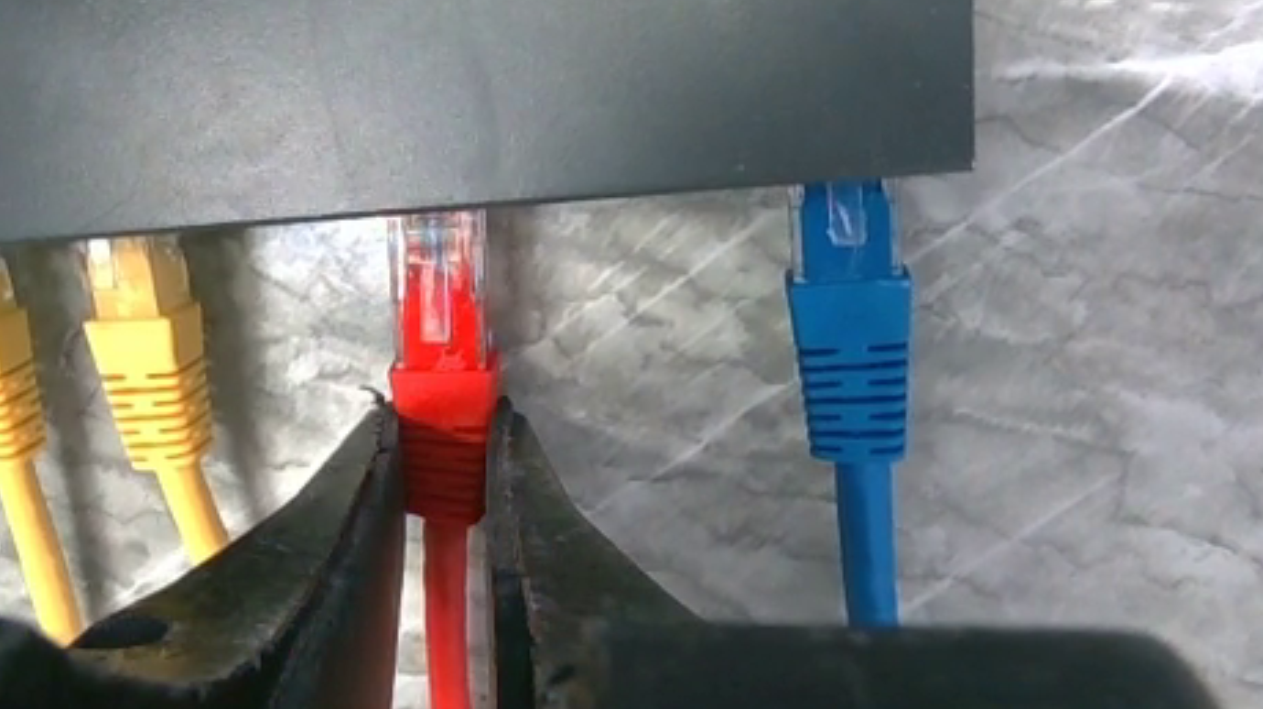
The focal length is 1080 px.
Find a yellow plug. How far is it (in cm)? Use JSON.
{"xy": [144, 336], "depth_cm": 14.2}
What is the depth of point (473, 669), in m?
0.162
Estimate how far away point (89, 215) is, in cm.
13.0
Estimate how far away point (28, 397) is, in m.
0.159
